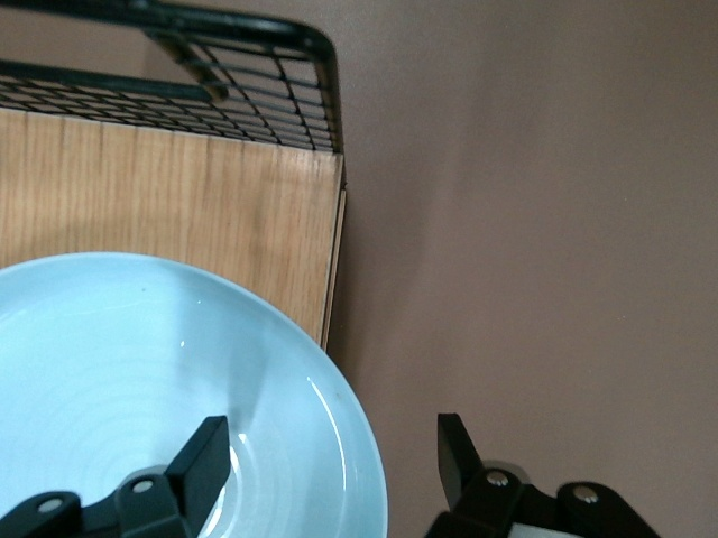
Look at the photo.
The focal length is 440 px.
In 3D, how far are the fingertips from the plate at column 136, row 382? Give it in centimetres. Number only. 7
